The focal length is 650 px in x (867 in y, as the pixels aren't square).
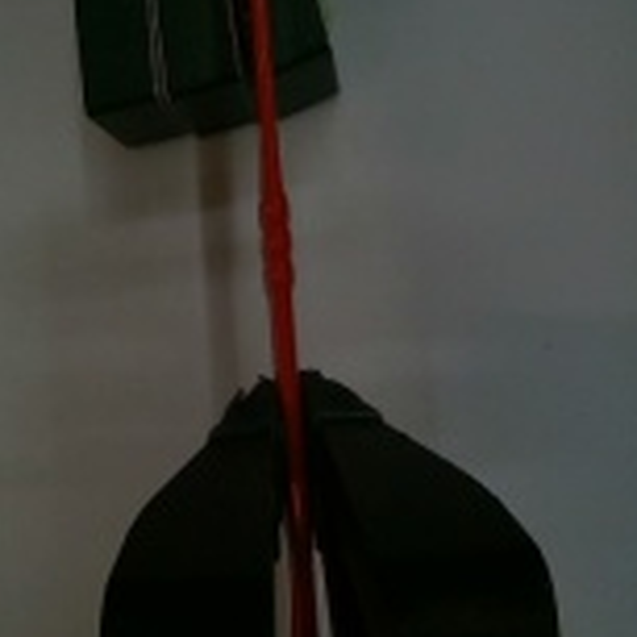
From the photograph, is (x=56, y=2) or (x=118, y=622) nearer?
(x=118, y=622)

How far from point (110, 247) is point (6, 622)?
10.0 cm

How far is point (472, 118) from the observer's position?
20.0 centimetres

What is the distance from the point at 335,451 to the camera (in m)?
0.10

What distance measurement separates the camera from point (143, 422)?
0.21m

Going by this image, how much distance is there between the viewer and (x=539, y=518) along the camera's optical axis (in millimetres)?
197

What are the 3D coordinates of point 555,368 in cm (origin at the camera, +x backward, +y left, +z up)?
(-19.7, -6.9, -1.1)

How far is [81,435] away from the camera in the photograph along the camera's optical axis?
0.679 feet

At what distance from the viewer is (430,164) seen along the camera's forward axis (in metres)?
0.20

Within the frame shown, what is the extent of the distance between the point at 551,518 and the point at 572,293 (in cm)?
5.0

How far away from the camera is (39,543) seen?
0.21 m

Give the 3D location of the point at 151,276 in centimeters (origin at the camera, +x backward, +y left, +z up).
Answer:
(-20.7, 5.4, 1.0)

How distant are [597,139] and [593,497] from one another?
0.257 feet

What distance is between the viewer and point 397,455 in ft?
0.32

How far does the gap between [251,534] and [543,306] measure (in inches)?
5.50

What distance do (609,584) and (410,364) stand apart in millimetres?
74

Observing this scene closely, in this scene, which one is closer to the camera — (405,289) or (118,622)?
(118,622)

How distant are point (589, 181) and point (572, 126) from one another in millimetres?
13

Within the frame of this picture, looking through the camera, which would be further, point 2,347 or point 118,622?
point 2,347

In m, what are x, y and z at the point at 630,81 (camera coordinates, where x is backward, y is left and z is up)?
(-0.197, -0.091, 0.052)

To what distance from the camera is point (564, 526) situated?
0.20 metres
